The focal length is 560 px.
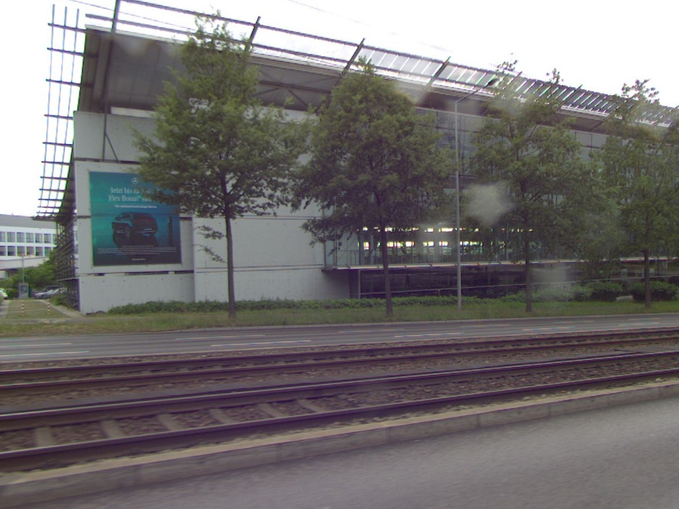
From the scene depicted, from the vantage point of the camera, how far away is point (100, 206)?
36.5 meters

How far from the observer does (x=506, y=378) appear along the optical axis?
28.9 ft

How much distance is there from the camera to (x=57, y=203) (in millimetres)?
51697

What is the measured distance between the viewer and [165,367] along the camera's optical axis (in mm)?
9933

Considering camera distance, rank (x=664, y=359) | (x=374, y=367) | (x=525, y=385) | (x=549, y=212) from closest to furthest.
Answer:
(x=525, y=385) < (x=374, y=367) < (x=664, y=359) < (x=549, y=212)

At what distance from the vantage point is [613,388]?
6.87 meters

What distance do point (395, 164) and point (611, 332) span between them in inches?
475

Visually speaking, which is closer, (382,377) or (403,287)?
(382,377)

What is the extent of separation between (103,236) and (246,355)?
29.3m

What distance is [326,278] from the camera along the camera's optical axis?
4338cm

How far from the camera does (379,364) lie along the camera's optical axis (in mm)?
10057

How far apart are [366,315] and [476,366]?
1653cm

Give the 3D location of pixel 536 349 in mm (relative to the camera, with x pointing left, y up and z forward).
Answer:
(-4476, -2075, 12662)

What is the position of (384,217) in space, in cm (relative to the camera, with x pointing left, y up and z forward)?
(-219, 173, 2730)

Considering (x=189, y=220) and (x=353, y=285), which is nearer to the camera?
(x=189, y=220)

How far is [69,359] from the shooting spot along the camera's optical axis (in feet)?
33.4

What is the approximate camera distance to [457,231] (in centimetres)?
3359

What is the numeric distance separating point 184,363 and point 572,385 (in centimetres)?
657

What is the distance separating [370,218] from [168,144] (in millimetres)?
10229

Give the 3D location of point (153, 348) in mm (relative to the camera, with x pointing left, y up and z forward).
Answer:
(4267, -2082, 12653)

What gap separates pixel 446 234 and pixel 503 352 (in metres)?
21.9

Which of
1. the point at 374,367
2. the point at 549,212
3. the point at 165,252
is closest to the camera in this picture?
the point at 374,367

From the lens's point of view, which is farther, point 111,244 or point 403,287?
point 403,287
